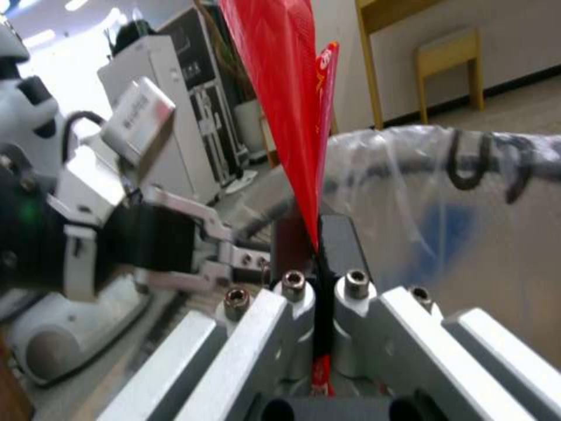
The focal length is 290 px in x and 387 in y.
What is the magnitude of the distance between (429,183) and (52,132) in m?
1.362

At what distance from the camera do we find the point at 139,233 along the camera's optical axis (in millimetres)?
142

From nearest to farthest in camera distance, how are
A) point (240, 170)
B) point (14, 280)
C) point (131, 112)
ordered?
1. point (14, 280)
2. point (131, 112)
3. point (240, 170)

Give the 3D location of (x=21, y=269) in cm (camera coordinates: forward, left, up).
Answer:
(13.8, 12.7, -2.2)

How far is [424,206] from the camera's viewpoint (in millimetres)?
160

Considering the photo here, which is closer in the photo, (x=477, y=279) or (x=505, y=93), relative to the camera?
(x=477, y=279)

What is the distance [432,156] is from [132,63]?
7.257ft

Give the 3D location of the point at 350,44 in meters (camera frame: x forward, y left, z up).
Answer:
(2.114, -0.523, 0.929)

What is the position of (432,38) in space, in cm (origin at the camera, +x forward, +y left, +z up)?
(195.9, -105.5, 89.1)

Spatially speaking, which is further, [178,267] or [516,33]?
[516,33]

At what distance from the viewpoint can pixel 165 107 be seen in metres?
0.181

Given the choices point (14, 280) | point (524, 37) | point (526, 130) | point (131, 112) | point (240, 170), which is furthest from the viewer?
point (240, 170)

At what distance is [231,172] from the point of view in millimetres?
2600

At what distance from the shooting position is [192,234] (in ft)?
0.530

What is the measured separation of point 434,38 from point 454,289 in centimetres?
223.9

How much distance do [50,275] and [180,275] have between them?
2.51 inches

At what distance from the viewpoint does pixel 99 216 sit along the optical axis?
14.3 centimetres

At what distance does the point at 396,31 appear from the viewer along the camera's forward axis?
202.5cm

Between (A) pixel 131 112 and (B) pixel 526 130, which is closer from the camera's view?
(A) pixel 131 112

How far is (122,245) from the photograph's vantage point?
14.9 centimetres

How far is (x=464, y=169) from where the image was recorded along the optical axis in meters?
0.148

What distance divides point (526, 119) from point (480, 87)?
414 mm

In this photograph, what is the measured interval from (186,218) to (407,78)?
2.279m
